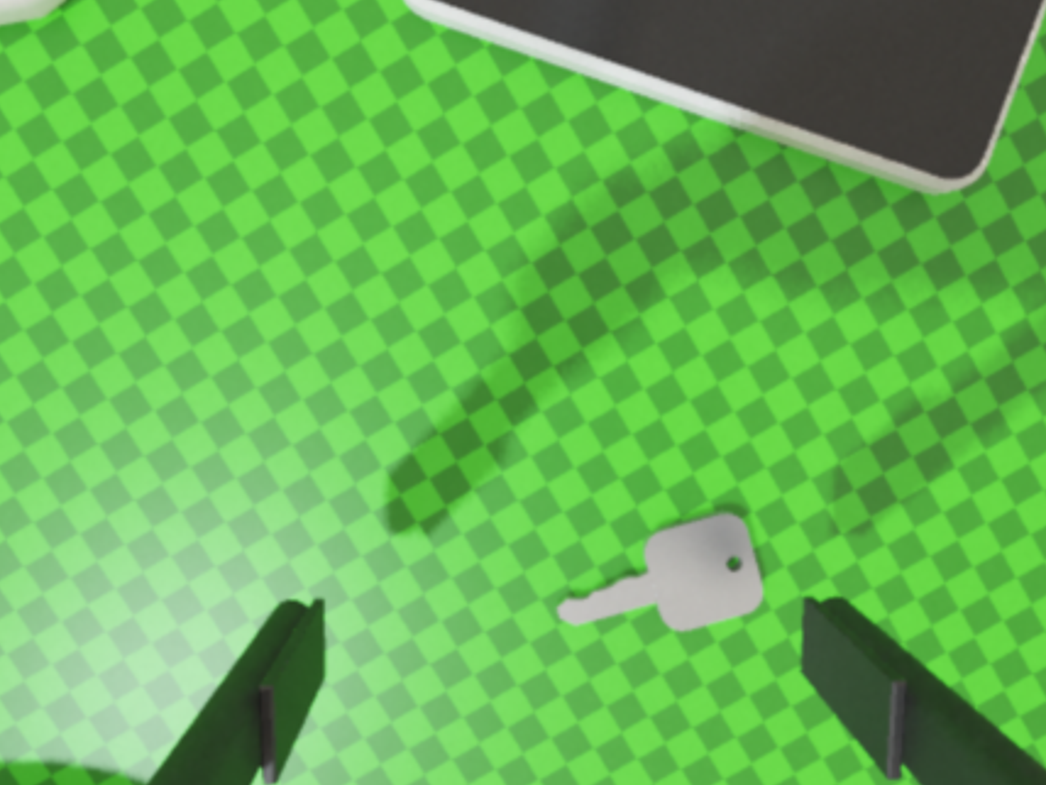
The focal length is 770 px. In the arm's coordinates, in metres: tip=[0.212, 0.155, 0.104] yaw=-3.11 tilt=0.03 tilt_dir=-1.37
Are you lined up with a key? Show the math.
Key: at (683, 575)
Where the gripper would land: (552, 578)
Gap right in the picture: about 0.032 m
Gap up in the picture: about 0.002 m
Picture right, in the arm's axes = (cos(yaw), sin(yaw)) = (cos(-3.11), sin(-3.11)) = (-1.000, -0.032)
Picture up, in the arm's axes = (-sin(yaw), cos(yaw)) = (0.032, -1.000)
Move = gap right * picture right + gap up * picture up = 0.032 * (-1.000, -0.032) + 0.002 * (0.032, -1.000) = (-0.032, -0.003) m
Goal = tip + move = (0.212, 0.155) + (-0.032, -0.003) = (0.180, 0.152) m
Length of the move = sqrt((-0.032)^2 + (-0.003)^2) = 0.032 m
Lined up (within 0.02 m)? 0.032 >= 0.02, so no
